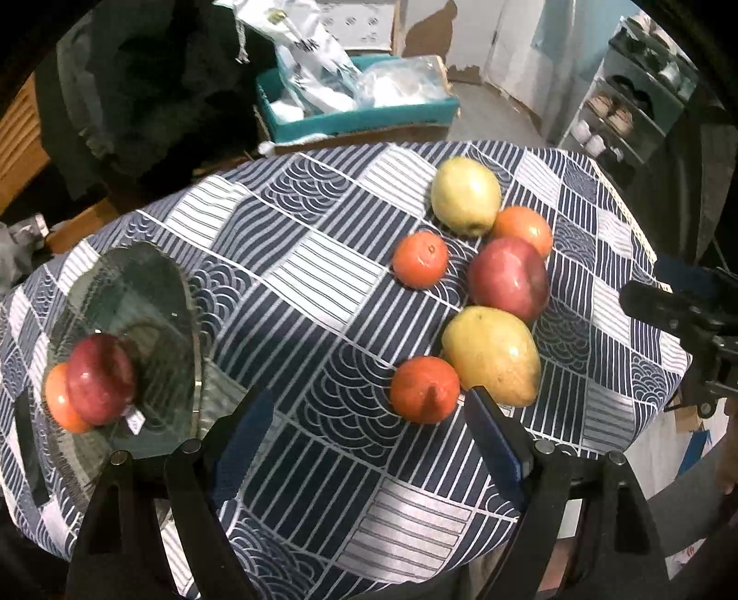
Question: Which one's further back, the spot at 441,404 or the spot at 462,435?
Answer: The spot at 462,435

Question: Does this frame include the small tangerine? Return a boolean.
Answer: True

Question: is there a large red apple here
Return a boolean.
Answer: True

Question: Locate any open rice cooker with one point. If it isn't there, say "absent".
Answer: absent

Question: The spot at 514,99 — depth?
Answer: Approx. 1182 mm

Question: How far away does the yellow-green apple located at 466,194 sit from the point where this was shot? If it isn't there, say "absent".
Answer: Approx. 223 mm

